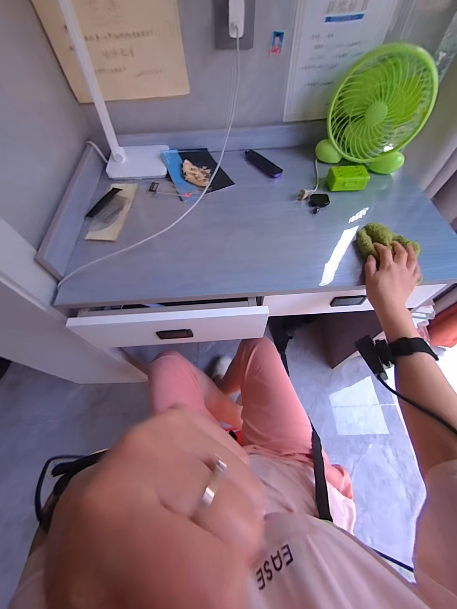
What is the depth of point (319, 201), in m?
0.561
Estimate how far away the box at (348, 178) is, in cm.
58.1
